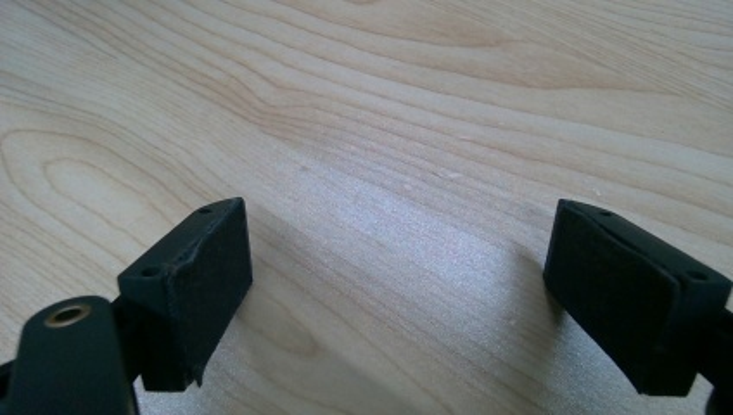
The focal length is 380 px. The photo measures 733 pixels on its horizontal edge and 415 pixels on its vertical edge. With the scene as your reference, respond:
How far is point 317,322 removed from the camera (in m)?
0.097

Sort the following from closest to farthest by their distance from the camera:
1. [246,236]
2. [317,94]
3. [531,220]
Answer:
[246,236], [531,220], [317,94]

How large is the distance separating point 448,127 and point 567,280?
62 mm

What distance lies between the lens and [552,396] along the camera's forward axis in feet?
0.294

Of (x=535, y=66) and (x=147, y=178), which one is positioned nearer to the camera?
(x=147, y=178)

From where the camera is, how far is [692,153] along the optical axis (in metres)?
0.120

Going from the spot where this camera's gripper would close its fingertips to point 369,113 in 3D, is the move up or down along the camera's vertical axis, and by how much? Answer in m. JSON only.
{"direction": "up", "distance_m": 0.038}

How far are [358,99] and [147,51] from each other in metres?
0.084

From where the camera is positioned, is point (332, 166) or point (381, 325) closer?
point (381, 325)

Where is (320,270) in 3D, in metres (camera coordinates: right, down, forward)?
(-0.012, 0.017, 0.103)

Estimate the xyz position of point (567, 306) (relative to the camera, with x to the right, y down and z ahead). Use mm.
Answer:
(49, 24, 91)

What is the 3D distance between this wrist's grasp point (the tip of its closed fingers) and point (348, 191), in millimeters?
18

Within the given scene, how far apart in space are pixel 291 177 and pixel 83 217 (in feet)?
0.204

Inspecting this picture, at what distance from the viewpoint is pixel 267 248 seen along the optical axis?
0.106 metres

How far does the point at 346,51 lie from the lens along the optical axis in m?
0.141

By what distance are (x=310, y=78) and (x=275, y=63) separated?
0.015 m

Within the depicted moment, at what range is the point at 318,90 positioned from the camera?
0.132 meters

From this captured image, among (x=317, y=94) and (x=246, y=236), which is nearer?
(x=246, y=236)

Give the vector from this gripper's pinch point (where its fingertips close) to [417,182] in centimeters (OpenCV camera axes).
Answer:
(0.7, -1.4, 0.3)

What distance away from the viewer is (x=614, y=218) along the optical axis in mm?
77

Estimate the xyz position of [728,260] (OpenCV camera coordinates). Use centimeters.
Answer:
(10.1, 1.5, 10.4)

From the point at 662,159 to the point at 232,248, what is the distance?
0.131 m

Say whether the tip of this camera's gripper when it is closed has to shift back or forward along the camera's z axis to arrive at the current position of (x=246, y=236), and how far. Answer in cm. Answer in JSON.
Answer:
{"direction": "back", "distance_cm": 2.3}

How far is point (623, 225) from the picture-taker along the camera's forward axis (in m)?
0.074

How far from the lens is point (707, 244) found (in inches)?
4.19

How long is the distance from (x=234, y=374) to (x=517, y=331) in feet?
0.236

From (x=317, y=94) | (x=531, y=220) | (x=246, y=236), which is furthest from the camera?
(x=317, y=94)
